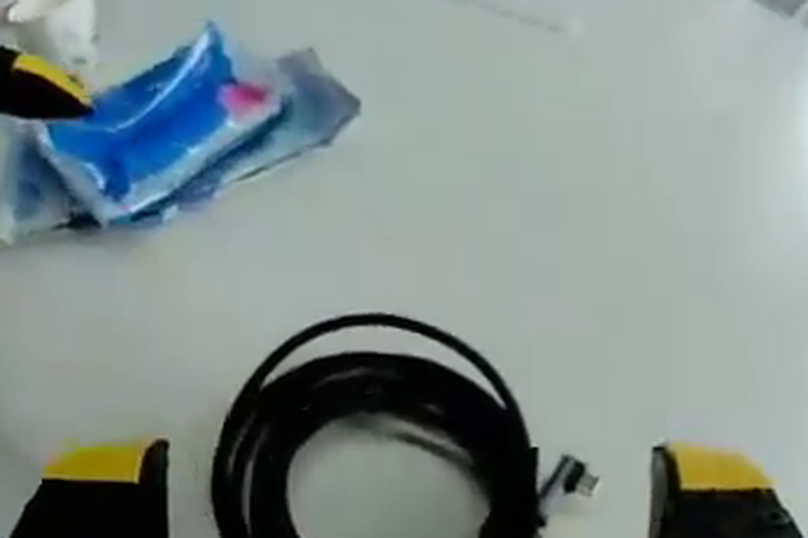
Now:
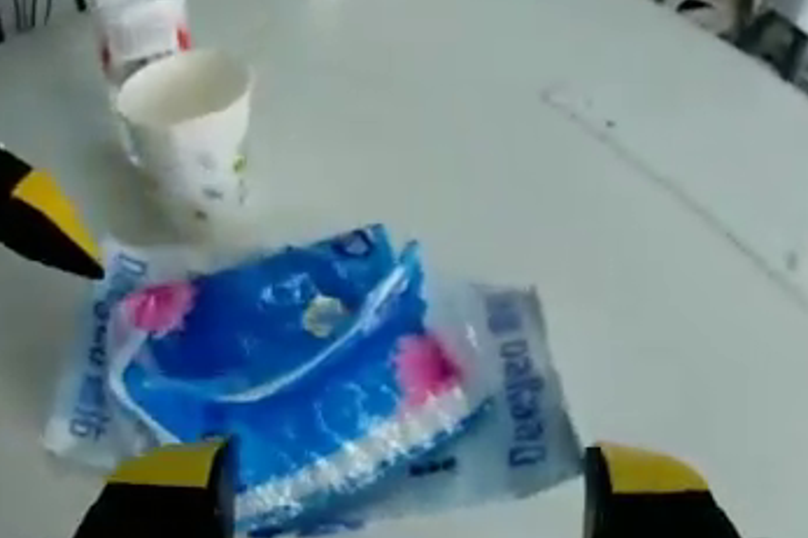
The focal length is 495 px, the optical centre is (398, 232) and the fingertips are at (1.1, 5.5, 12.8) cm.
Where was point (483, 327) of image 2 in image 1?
[276, 71]
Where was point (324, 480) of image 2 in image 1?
[183, 174]
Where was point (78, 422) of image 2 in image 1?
[17, 209]
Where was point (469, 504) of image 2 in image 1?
[288, 156]
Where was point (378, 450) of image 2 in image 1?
[216, 147]
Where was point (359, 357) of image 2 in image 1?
[194, 99]
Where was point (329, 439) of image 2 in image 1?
[183, 146]
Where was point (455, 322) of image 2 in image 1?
[259, 78]
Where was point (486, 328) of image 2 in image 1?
[279, 71]
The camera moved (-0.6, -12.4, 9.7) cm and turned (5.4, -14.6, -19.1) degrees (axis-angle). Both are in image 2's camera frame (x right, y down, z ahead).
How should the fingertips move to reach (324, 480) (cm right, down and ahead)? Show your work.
Match in image 1: (183, 174)
Lens distortion: too large to triangulate
Estimated depth ~ 16.3 cm
Right of the camera ~ -2.7 cm
Down from the camera ~ 9.1 cm
Offset = (right, down, depth) - fingertips = (-2.7, 9.1, 16.3) - (1.1, 5.5, 12.8) = (-3.8, 3.6, 3.5) cm
Would the fingertips close on that exact spot? no
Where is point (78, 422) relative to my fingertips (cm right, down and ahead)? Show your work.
Match in image 1: (17, 209)
Lens distortion: too large to triangulate
Estimated depth ~ 15.8 cm
Right of the camera ~ -13.0 cm
Down from the camera ~ 7.7 cm
Offset = (right, down, depth) - fingertips = (-13.0, 7.7, 15.8) - (1.1, 5.5, 12.8) = (-14.1, 2.2, 3.0) cm
Would the fingertips close on that exact spot? no
